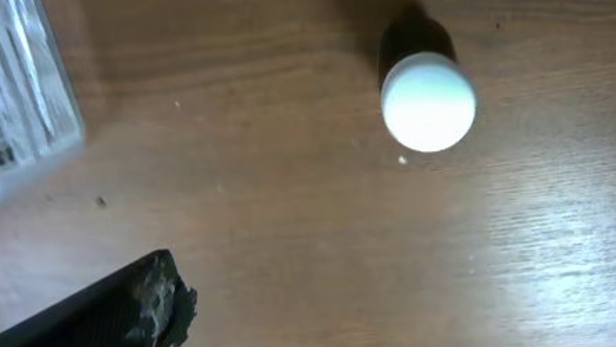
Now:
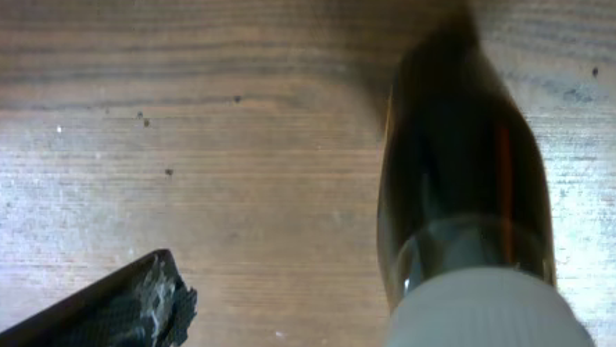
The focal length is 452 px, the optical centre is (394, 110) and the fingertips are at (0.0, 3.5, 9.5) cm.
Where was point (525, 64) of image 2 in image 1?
[455, 26]
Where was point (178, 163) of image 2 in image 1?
[252, 117]
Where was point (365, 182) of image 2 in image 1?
[372, 117]
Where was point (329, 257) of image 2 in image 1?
[354, 175]
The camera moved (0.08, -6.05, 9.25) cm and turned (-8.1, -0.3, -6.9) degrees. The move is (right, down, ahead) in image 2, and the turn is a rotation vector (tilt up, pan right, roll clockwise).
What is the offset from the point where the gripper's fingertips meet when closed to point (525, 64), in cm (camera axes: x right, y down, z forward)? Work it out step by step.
In image 1: (455, 26)
Lens distortion: small
Corrected for the turn = (455, 26) rotated by (8.1, 0.3, 6.9) degrees = (474, -34)
Shift in y = -34 - 64 = -98 px
Pixels from centre = -34 - 110 = -144 px
Depth = (focal length × move down - pixels from centre × move ahead) / shift = (452 × (-6.05) - (-144) × 9.25) / (-98) = (-2734.6 - (-1332)) / (-98) = -1402.6 / (-98) = 14.3 cm
Right of the camera = (x - centre x) × depth / focal length = (525 - 394) × 14.3 / 452 = 4.1 cm
Down from the camera = (y - centre y) × depth / focal length = (64 - 110) × 14.3 / 452 = -1.5 cm
Offset = (right, down, depth) - fingertips = (4.1, -1.5, 14.3) - (0.0, 3.5, 9.5) = (4.1, -5.0, 4.8) cm
Would the fingertips close on that exact spot? no
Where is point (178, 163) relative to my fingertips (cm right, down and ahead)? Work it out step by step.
In image 1: (252, 117)
Lens distortion: small
Corrected for the turn = (252, 117) rotated by (8.1, 0.3, 6.9) degrees = (257, 36)
Shift in y = 36 - 163 = -127 px
Pixels from centre = 36 - 110 = -74 px
Depth = (focal length × move down - pixels from centre × move ahead) / shift = (452 × (-6.05) - (-74) × 9.25) / (-127) = (-2734.6 - (-684.5)) / (-127) = -2050.1 / (-127) = 16.1 cm
Right of the camera = (x - centre x) × depth / focal length = (178 - 394) × 16.1 / 452 = -7.7 cm
Down from the camera = (y - centre y) × depth / focal length = (163 - 110) × 16.1 / 452 = 1.9 cm
Offset = (right, down, depth) - fingertips = (-7.7, 1.9, 16.1) - (0.0, 3.5, 9.5) = (-7.7, -1.6, 6.6) cm
Would the fingertips close on that exact spot? no
